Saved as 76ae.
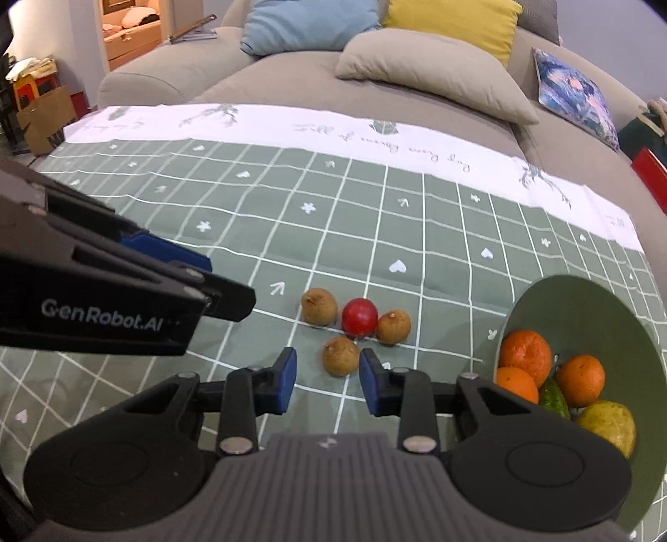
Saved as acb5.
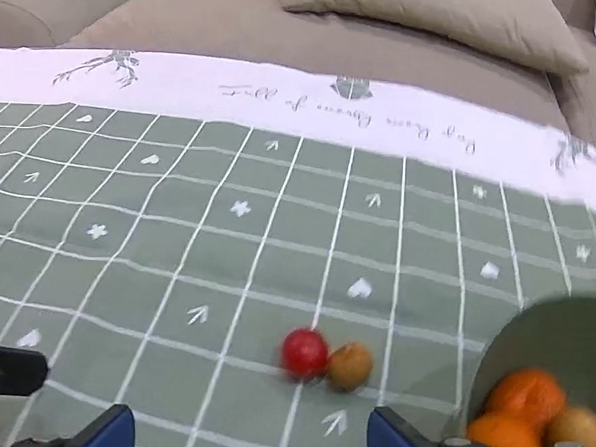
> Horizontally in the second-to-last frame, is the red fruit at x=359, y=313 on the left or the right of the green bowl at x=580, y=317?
left
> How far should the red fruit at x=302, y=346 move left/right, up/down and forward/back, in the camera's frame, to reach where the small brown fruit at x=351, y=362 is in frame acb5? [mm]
right: 27, down: 8 and back: 5
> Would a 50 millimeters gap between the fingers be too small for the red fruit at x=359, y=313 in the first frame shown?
No
